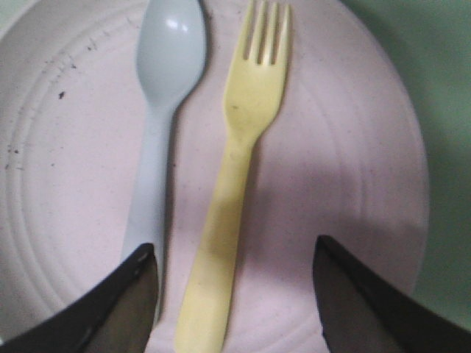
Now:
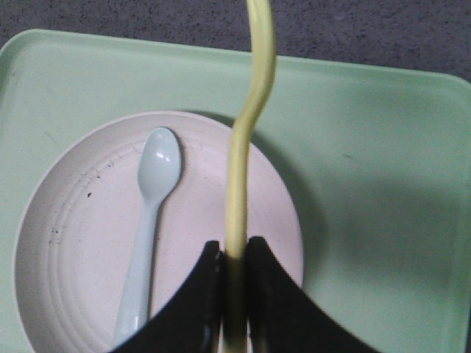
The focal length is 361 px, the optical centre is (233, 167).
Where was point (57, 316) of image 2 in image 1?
[27, 274]
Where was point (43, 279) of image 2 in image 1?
[1, 222]
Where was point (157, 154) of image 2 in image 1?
[168, 25]
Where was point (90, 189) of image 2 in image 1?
[63, 86]
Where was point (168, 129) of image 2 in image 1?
out of view
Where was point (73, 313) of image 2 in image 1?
[51, 269]
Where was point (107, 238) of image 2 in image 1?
[94, 163]
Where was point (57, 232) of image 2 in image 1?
[16, 151]
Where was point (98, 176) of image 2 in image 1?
[74, 66]
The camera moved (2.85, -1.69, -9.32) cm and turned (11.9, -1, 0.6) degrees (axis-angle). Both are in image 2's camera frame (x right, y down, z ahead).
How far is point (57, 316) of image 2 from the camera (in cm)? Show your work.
Match in image 1: (27, 274)
Lens distortion: small
With the camera's turn undone = (27, 274) rotated by (-11.9, 1, -0.6) degrees = (19, 363)
Parallax in y = 363 − 316 = 47 px
Pixels from centre = 363 − 167 = 196 px
Depth = (focal length × move down − pixels from centre × move ahead) / parallax = (361 × (-1.69) − 196 × (-9.32)) / 47 = (-610.09 − (-1826.72)) / 47 = 1216.63 / 47 = 25.9 cm
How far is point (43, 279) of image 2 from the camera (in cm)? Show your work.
Match in image 1: (1, 222)
Lens distortion: small
With the camera's turn undone = (1, 222) rotated by (-11.9, 1, -0.6) degrees = (-2, 304)
Parallax in x = -2 − 43 = -45 px
Pixels from centre = -2 − 233 = -235 px
Depth = (focal length × move right − pixels from centre × move ahead) / parallax = (361 × 2.85 − (-235) × (-9.32)) / (-45) = (1028.85 − 2190.2) / (-45) = -1161.35 / (-45) = 25.8 cm
